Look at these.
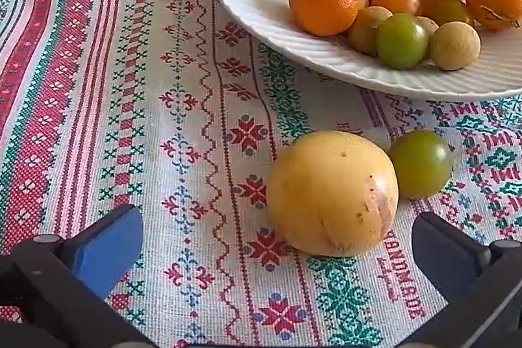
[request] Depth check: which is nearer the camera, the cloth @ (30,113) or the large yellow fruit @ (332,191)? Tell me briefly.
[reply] the large yellow fruit
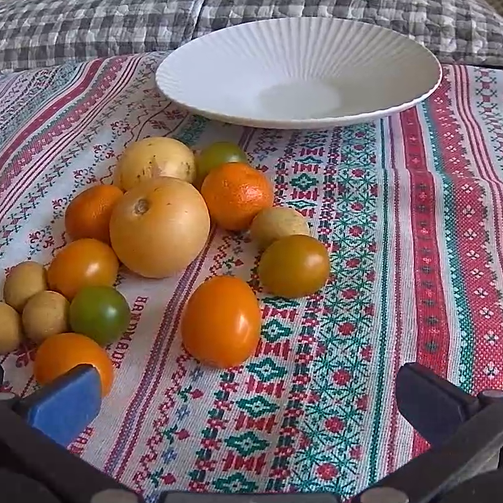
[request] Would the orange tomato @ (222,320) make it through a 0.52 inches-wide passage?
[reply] nope
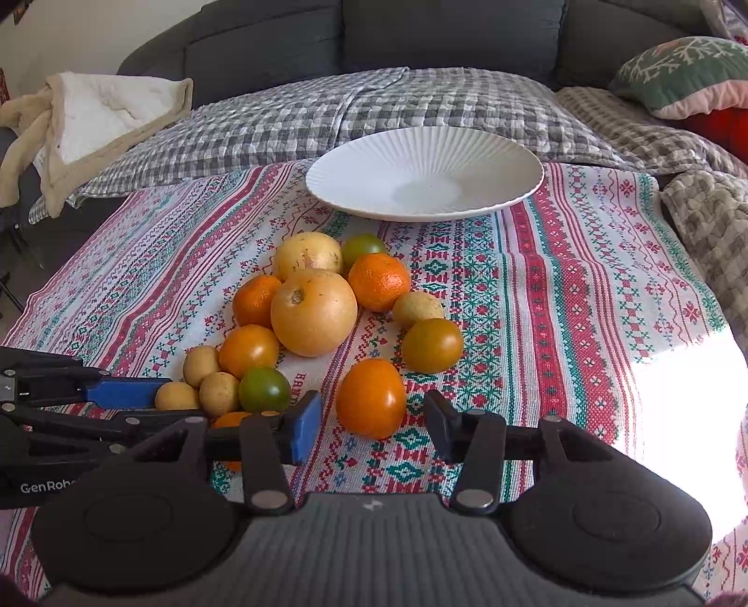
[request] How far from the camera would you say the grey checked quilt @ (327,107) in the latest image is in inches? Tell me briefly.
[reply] That's 16.2 inches.
